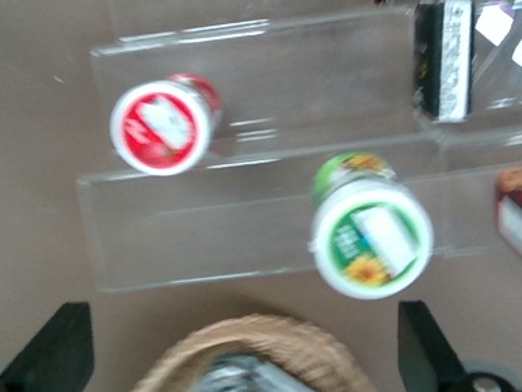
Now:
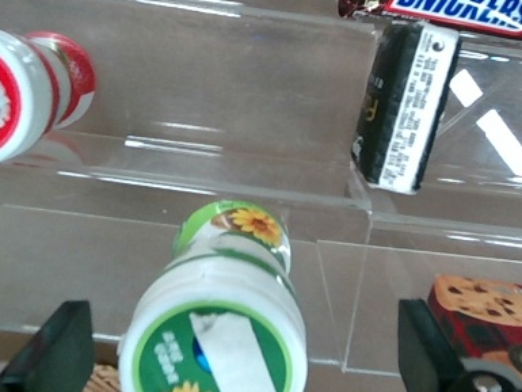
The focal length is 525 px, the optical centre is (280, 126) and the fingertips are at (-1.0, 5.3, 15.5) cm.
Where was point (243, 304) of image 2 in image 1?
[383, 200]
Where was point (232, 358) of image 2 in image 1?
[385, 232]
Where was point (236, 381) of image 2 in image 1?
[390, 245]
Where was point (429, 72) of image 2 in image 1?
[456, 33]
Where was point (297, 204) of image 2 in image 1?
[387, 145]
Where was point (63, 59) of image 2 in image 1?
[197, 89]
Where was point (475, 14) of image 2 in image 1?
out of view
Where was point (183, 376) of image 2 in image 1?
[359, 250]
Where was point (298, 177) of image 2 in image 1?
[379, 129]
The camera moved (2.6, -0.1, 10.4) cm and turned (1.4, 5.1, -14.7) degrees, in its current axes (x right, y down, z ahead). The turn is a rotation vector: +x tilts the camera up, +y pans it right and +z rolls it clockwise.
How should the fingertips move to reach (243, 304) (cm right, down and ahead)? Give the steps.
In image 1: (383, 200)
Lens distortion: small
With the camera's turn undone = (383, 200) rotated by (-1.4, -5.1, 14.7) degrees = (313, 230)
Disparity in y = 230 - 304 = -74 px
Pixels from centre = 230 - 126 = 104 px
Depth = (focal length * move down - pixels from centre * move ahead) / disparity = (525 * (-0.1) - 104 * 10.4) / (-74) = (-52.5 - 1081.6) / (-74) = -1134.1 / (-74) = 15.3 cm
Right of the camera = (x - centre x) * depth / focal length = (243 - 280) * 15.3 / 525 = -1.1 cm
Down from the camera = (y - centre y) * depth / focal length = (304 - 126) * 15.3 / 525 = 5.2 cm
From the fingertips = (right, down, depth) - fingertips = (-1.1, 5.2, 15.3) - (-1.0, 5.3, 15.5) = (-0.1, -0.1, -0.2) cm
If I closed now, would that point be between the fingertips? yes
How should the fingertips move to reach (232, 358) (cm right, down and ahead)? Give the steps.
In image 1: (385, 232)
Lens distortion: small
With the camera's turn undone = (385, 232) rotated by (-1.4, -5.1, 14.7) degrees = (306, 261)
Disparity in y = 261 - 358 = -97 px
Pixels from centre = 261 - 126 = 135 px
Depth = (focal length * move down - pixels from centre * move ahead) / disparity = (525 * (-0.1) - 135 * 10.4) / (-97) = (-52.5 - 1404) / (-97) = -1456.5 / (-97) = 15.0 cm
Right of the camera = (x - centre x) * depth / focal length = (232 - 280) * 15.0 / 525 = -1.4 cm
Down from the camera = (y - centre y) * depth / focal length = (358 - 126) * 15.0 / 525 = 6.6 cm
From the fingertips = (right, down, depth) - fingertips = (-1.4, 6.6, 15.0) - (-1.0, 5.3, 15.5) = (-0.4, 1.3, -0.5) cm
If I closed now, would that point be between the fingertips? maybe
